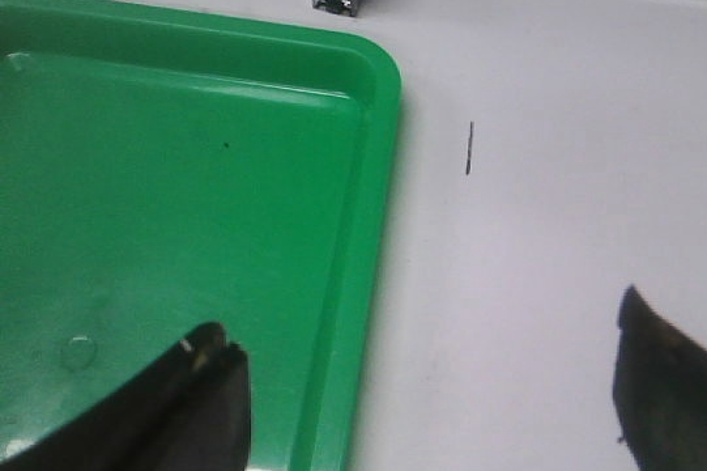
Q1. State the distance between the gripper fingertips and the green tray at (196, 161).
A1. 276 millimetres.

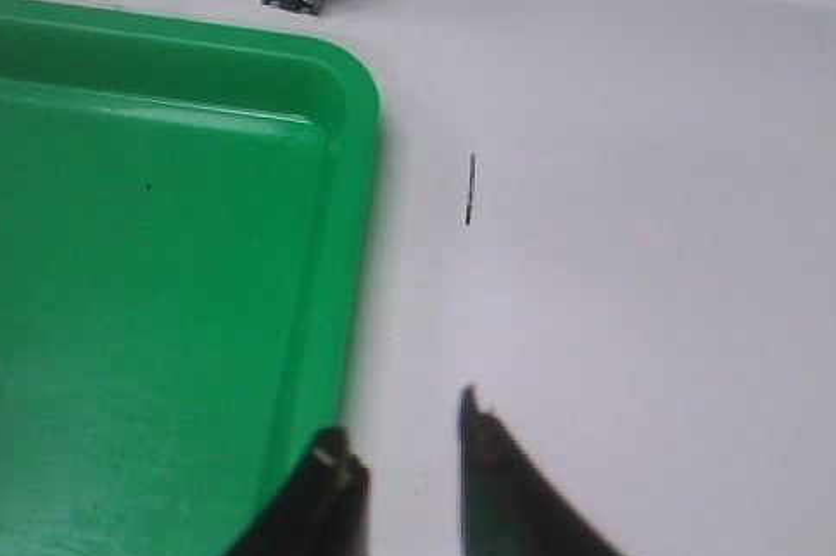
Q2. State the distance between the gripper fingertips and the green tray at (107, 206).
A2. 275 millimetres.

